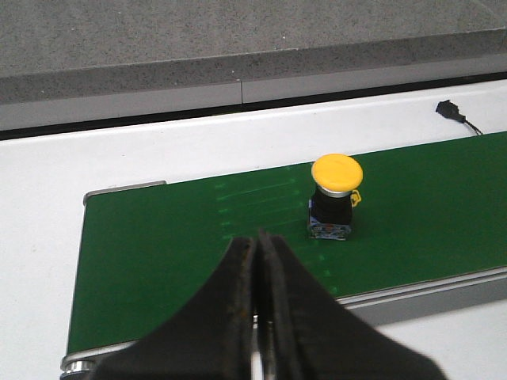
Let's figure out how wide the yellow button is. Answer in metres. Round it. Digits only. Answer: 0.04
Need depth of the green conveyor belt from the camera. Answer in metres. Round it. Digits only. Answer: 0.35
